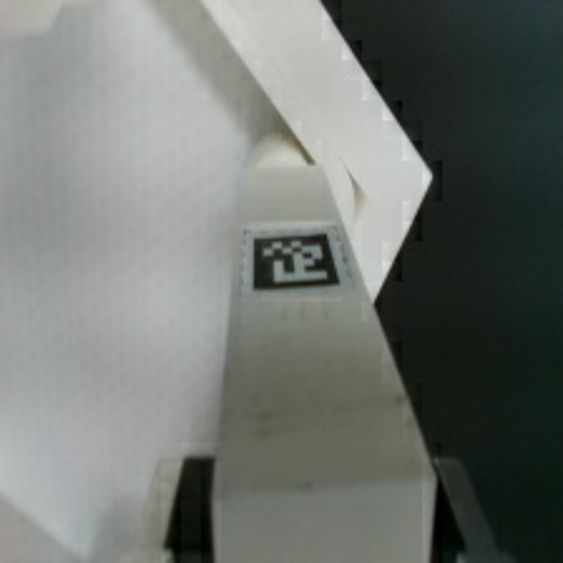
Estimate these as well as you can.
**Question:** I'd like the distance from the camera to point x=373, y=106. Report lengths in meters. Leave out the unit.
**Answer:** 0.158

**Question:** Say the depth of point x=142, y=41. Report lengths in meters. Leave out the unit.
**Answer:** 0.171

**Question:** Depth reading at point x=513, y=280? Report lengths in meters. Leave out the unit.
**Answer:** 0.213

